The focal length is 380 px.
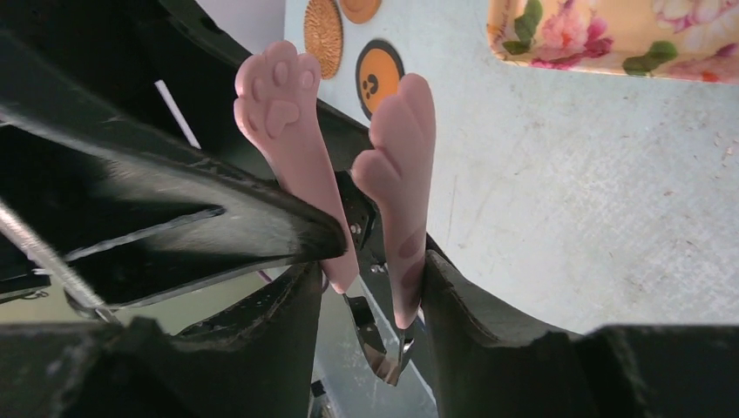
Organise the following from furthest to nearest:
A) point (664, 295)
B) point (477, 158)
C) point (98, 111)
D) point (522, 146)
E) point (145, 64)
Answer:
point (477, 158), point (522, 146), point (664, 295), point (145, 64), point (98, 111)

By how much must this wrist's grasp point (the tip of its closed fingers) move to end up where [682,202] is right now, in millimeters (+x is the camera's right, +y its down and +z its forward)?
(152, -21, 32)

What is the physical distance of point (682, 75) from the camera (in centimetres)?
15.8

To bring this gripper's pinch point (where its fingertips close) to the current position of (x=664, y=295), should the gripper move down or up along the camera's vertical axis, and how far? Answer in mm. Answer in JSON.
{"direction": "down", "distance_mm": 28}

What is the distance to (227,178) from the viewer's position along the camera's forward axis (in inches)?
3.98

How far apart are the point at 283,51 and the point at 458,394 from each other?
0.297 feet

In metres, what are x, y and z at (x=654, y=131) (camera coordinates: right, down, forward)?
(0.141, -0.039, 0.185)

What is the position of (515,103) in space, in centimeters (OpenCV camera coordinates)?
(9.6, -7.2, 25.1)

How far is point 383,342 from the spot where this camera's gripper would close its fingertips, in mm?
55

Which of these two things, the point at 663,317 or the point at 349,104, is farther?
the point at 349,104

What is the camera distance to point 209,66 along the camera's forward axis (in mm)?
140

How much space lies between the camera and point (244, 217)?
10.6 centimetres

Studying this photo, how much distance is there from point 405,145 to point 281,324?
0.057 metres

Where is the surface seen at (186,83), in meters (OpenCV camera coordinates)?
(-0.074, -0.050, 0.147)

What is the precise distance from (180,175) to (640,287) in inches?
9.13

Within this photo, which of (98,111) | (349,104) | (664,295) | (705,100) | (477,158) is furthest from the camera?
(349,104)

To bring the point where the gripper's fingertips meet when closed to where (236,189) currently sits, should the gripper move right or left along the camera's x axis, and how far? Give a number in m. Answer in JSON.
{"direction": "left", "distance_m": 0.036}

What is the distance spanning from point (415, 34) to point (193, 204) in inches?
10.96

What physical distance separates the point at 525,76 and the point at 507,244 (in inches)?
4.70

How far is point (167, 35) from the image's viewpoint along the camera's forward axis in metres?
0.137

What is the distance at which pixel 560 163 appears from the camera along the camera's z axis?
23.2 centimetres

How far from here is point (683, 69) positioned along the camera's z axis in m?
0.160

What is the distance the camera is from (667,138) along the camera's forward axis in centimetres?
18.1

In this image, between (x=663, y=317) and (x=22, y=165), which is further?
(x=663, y=317)

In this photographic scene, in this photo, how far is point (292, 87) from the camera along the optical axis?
98 mm

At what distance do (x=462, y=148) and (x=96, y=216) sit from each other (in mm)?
252

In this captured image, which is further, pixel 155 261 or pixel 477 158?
pixel 477 158
